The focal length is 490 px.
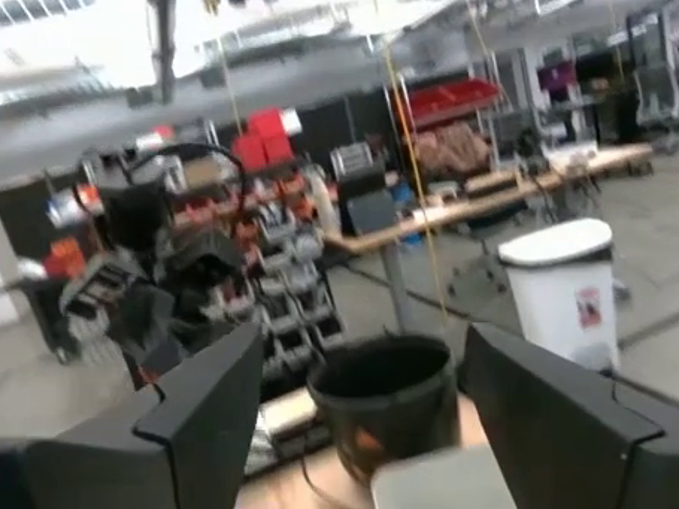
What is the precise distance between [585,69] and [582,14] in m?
0.57

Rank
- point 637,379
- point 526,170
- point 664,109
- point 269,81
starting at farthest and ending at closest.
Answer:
point 664,109 > point 269,81 > point 526,170 > point 637,379

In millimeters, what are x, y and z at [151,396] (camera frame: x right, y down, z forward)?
(-27, 21, 68)

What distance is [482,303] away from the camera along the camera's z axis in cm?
312.1

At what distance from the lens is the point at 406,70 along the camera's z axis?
500.6cm

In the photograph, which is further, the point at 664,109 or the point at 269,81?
the point at 664,109

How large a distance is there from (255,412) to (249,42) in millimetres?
5020

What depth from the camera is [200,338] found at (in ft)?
1.44

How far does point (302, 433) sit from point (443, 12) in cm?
519.6

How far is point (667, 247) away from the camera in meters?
3.27

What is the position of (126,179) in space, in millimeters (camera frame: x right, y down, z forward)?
(-192, -67, 423)

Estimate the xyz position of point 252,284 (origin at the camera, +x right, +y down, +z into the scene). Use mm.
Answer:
(-420, 144, 2305)

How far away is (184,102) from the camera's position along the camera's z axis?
453.3 cm

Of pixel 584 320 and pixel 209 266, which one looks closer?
pixel 209 266

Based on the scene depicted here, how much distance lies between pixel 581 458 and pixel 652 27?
6.86 m

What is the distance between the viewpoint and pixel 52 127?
4.35m

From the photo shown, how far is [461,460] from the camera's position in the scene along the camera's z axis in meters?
0.48

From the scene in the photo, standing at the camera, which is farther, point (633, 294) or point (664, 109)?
point (664, 109)

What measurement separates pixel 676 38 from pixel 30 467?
7.03m

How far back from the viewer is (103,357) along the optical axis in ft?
8.52

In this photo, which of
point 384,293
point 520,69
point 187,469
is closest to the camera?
point 187,469

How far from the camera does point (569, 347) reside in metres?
2.07

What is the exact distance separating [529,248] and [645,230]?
2.19 m
